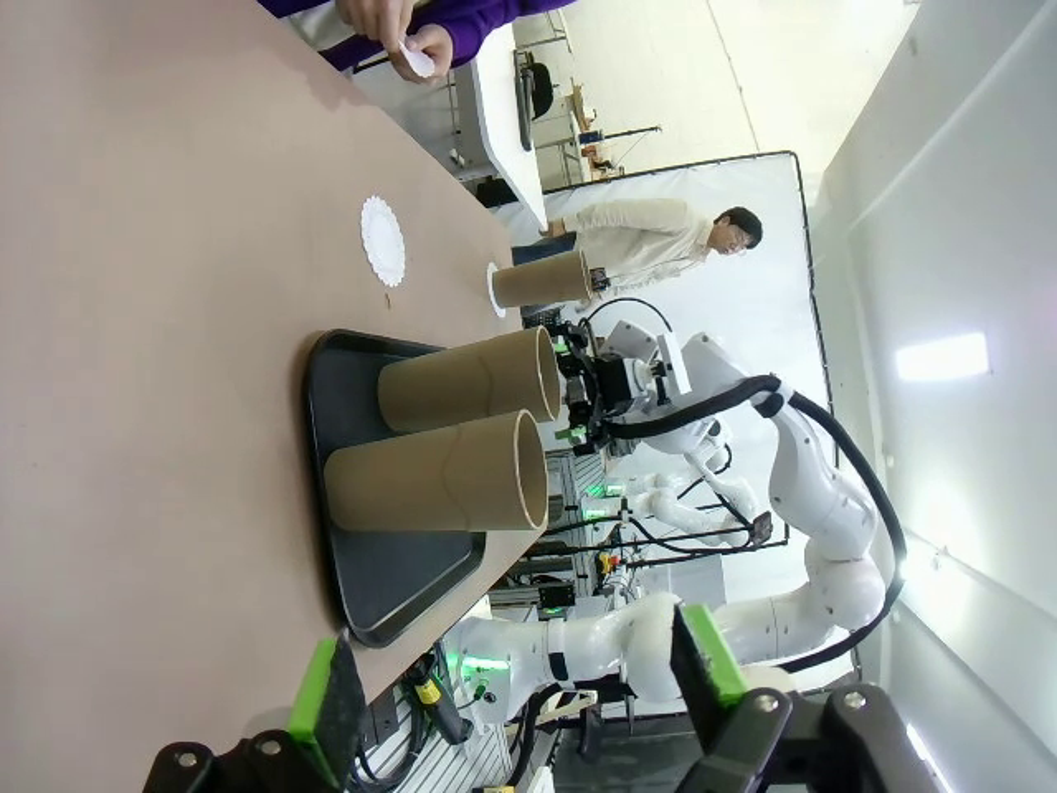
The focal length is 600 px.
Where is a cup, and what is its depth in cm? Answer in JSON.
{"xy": [474, 474], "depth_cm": 38.3}
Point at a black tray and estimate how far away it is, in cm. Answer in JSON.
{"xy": [387, 577], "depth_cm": 50.8}
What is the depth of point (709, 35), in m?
3.431
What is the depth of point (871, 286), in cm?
335.6
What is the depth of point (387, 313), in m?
0.597
